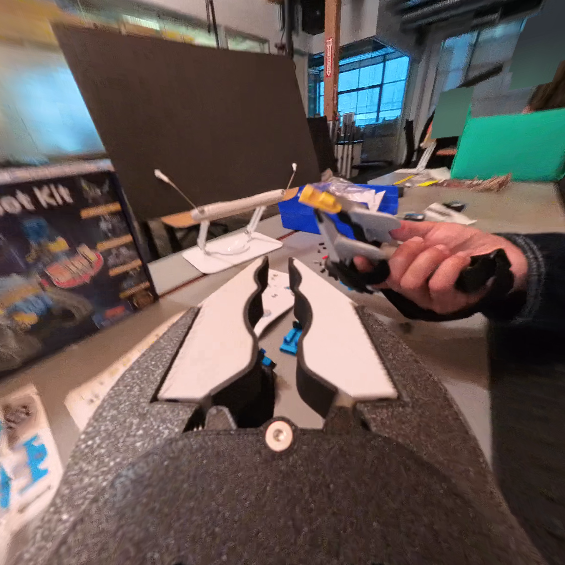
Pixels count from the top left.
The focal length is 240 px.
Operator: Do you think point (221, 154) or point (544, 419) is closer to the camera? Answer in JSON.
Robot: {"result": "point (544, 419)"}
Operator: What's the range from the camera to point (218, 302), in centimetres? Answer in JSON.
Robot: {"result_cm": 9.6}
Operator: What distance separates point (53, 26) from the camera, in centimetres? Answer in JSON.
Robot: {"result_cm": 32.9}
Operator: How far off is point (242, 353) from whoever took this picture, in centimetres? Answer in JSON.
Robot: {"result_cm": 7.5}
